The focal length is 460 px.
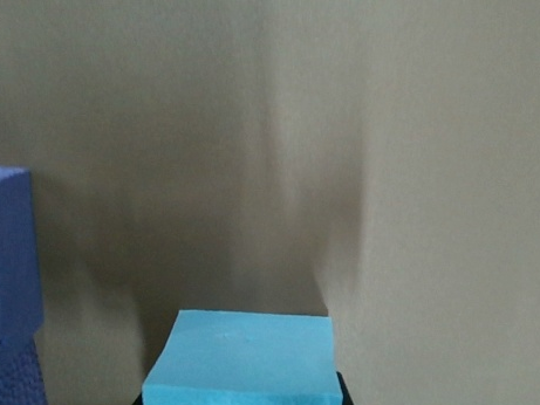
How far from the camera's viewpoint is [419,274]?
176mm

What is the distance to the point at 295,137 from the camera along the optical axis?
0.532ft

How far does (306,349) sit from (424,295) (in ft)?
0.199

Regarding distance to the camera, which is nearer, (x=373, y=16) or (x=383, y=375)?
(x=373, y=16)

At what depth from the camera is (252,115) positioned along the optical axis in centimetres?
16.0

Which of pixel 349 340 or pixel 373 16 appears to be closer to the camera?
pixel 373 16

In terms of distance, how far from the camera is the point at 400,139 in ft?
0.541

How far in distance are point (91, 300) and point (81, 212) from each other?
0.110 feet

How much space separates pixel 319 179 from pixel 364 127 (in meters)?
0.025

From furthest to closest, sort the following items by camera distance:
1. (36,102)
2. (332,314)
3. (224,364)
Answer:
(332,314), (36,102), (224,364)

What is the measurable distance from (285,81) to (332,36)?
0.021 metres

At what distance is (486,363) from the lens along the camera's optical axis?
0.186 metres

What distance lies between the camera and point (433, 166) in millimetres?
168

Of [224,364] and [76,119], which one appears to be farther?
[76,119]

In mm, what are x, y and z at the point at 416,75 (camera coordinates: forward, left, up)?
(161, -51, 44)

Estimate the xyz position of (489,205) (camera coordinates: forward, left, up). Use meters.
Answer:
(0.172, -0.084, -0.001)

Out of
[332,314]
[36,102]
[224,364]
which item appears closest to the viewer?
[224,364]

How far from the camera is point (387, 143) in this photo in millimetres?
165

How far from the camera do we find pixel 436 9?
0.158 meters

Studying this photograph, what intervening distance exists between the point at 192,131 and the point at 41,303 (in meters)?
0.085

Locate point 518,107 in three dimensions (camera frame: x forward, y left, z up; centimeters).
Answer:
(16.6, -9.0, 3.5)

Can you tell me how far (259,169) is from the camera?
163 mm

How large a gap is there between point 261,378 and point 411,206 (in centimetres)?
8.6
